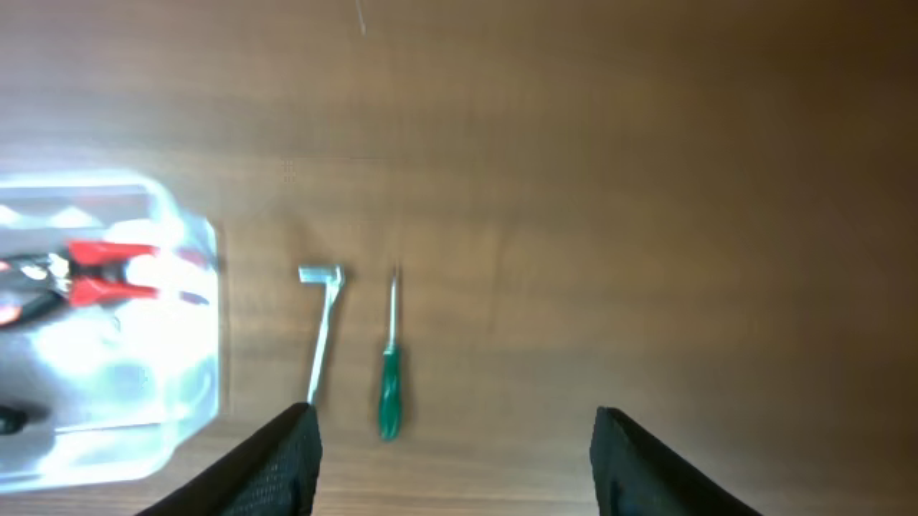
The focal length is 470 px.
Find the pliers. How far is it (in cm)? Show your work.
Pixel: (72, 277)
Edges: (69, 243), (82, 306)
Apparent size = √((82 - 69)² + (306 - 243)²) = 64 px
True size ≈ 5.3 cm
Depth = focal length × true size / apparent size = 470 × 5.3 / 64 = 38.9 cm
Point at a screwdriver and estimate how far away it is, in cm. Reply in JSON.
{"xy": [390, 394], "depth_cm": 36.4}
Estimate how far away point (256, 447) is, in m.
0.072
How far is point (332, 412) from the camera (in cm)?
37.4
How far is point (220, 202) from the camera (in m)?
0.387
